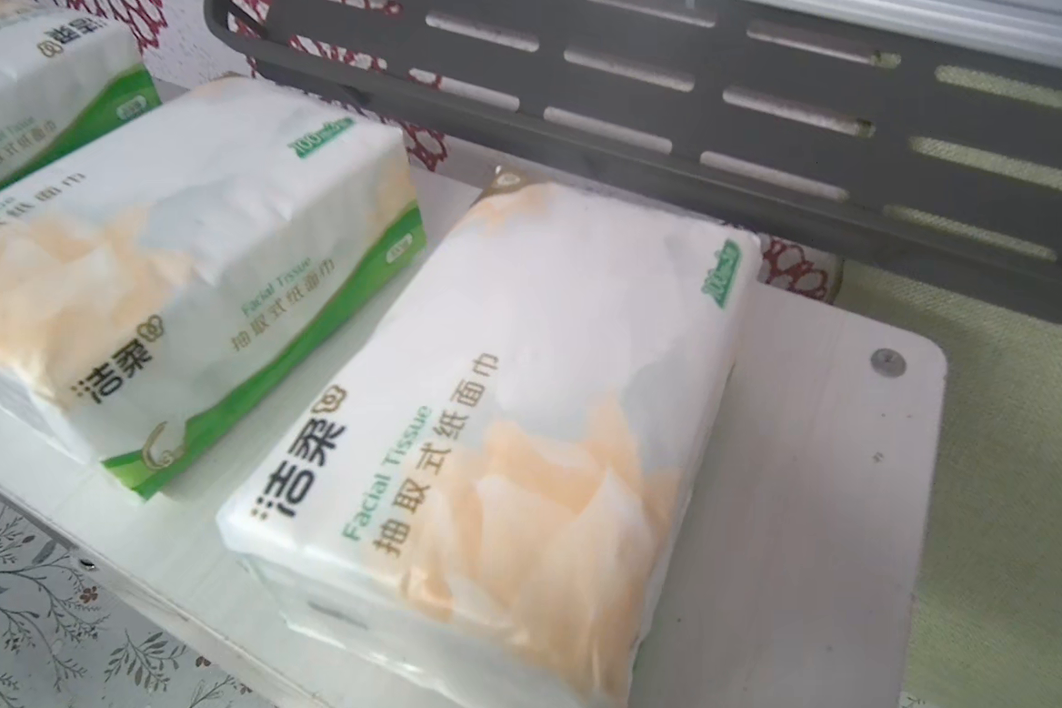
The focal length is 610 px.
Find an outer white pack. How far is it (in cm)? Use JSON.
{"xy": [457, 512], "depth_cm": 12.0}
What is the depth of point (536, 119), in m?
0.33
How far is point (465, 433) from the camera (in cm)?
12.9
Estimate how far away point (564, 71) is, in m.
0.33
